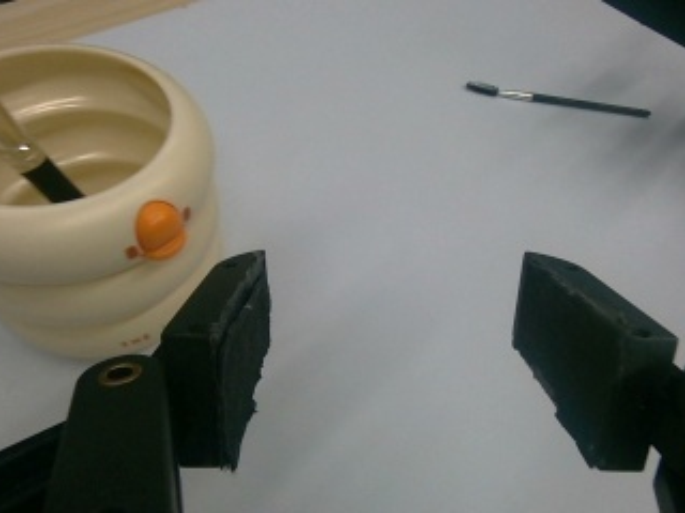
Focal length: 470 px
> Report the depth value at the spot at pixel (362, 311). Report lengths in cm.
25.2
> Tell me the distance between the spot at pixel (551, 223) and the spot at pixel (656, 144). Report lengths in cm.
15.5
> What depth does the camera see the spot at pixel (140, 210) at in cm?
15.0
